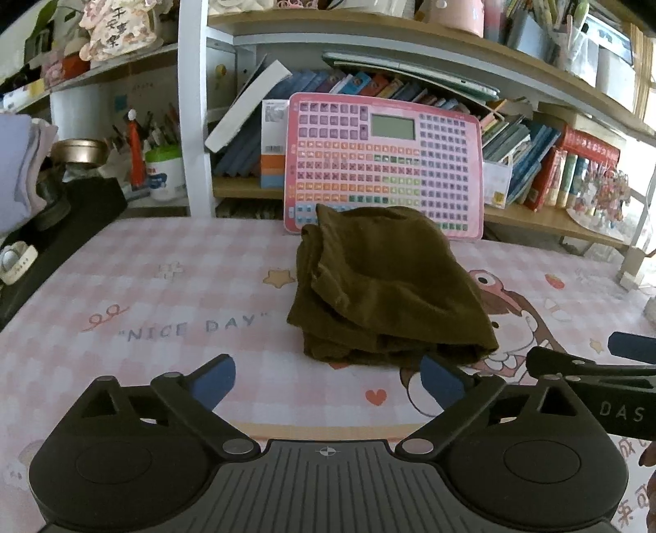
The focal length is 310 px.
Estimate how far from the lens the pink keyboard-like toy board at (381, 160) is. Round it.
Around 42 cm
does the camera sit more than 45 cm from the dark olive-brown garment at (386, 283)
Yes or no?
No
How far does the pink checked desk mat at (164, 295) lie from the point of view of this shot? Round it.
Around 30 cm
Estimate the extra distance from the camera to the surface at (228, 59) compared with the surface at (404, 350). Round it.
Around 25 cm
